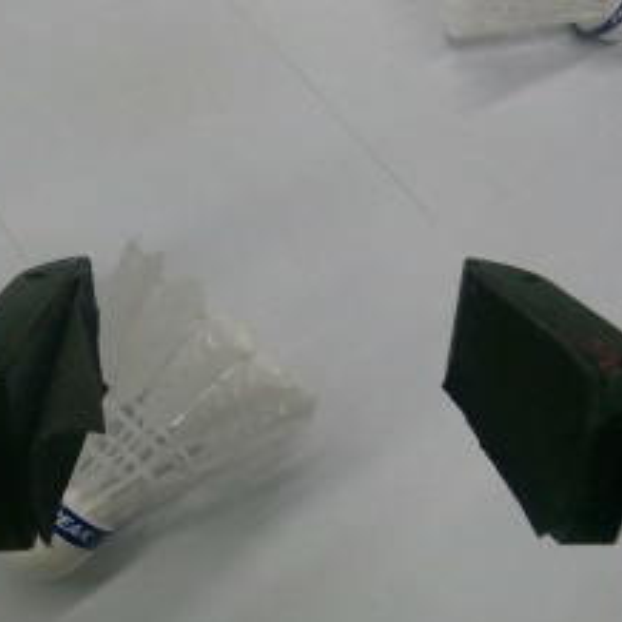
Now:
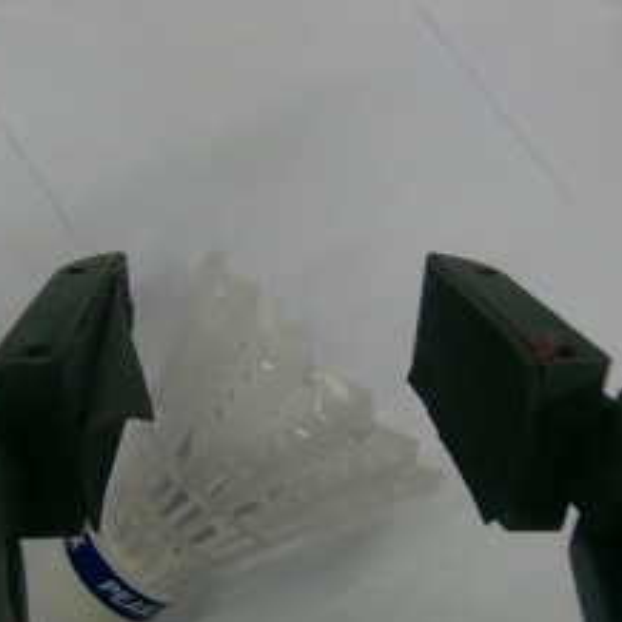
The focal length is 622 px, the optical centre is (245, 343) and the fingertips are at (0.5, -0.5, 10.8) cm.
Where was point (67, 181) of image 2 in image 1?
[15, 209]
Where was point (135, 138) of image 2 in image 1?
[72, 175]
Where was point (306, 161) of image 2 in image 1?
[215, 189]
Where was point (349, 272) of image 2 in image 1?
[254, 273]
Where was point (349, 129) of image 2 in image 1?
[249, 165]
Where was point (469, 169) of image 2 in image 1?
[347, 194]
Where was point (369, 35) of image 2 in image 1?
[262, 95]
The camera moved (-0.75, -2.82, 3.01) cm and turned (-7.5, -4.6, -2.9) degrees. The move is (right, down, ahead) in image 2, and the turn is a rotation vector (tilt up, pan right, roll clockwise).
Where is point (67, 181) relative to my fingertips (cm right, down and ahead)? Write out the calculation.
In image 1: (15, 209)
Lens distortion: small
Without the rotation = (15, 209) rotated by (7.5, 4.6, 2.9) degrees = (72, 115)
Shift in y = 115 − 181 = -66 px
Pixels from centre = 115 − 343 = -228 px
Depth = (focal length × move down − pixels from centre × move ahead) / shift = (622 × (-2.82) − (-228) × 3.01) / (-66) = (-1754.04 − (-686.28)) / (-66) = -1067.76 / (-66) = 16.2 cm
Right of the camera = (x − centre x) × depth / focal length = (67 − 245) × 16.2 / 622 = -4.6 cm
Down from the camera = (y − centre y) × depth / focal length = (181 − 343) × 16.2 / 622 = -4.2 cm
From the fingertips = (right, down, depth) − fingertips = (-4.6, -4.2, 16.2) − (0.5, -0.5, 10.8) = (-5.1, -3.7, 5.4) cm
Would closing now pinch that exact spot? no
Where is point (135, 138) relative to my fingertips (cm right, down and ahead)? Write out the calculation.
In image 1: (72, 175)
Lens distortion: small
Without the rotation = (72, 175) rotated by (7.5, 4.6, 2.9) degrees = (129, 80)
Shift in y = 80 − 138 = -58 px
Pixels from centre = 80 − 343 = -263 px
Depth = (focal length × move down − pixels from centre × move ahead) / shift = (622 × (-2.82) − (-263) × 3.01) / (-58) = (-1754.04 − (-791.63)) / (-58) = -962.41 / (-58) = 16.6 cm
Right of the camera = (x − centre x) × depth / focal length = (135 − 245) × 16.6 / 622 = -2.9 cm
Down from the camera = (y − centre y) × depth / focal length = (138 − 343) × 16.6 / 622 = -5.5 cm
From the fingertips = (right, down, depth) − fingertips = (-2.9, -5.5, 16.6) − (0.5, -0.5, 10.8) = (-3.4, -5.0, 5.8) cm
Would closing now pinch that exact spot? no
